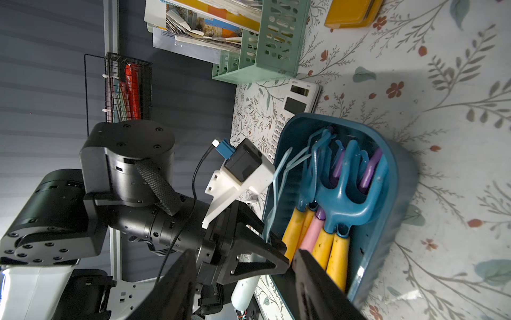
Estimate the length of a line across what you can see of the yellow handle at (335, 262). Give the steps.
Actual size ≈ 2.2 cm
Edges: (328, 262), (347, 263)
Size in pixels = sqrt((347 - 328)^2 + (263 - 262)^2) = 19 px
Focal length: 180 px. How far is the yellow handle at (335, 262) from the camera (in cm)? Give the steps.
Depth = focal length * actual size / size in pixels = 180 * 2.2 / 19 = 20.8 cm
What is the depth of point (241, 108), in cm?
59.8
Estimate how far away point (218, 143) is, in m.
0.191
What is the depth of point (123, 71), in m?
0.432
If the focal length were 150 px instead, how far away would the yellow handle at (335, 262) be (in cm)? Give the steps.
Depth = focal length * actual size / size in pixels = 150 * 2.2 / 19 = 17.4 cm
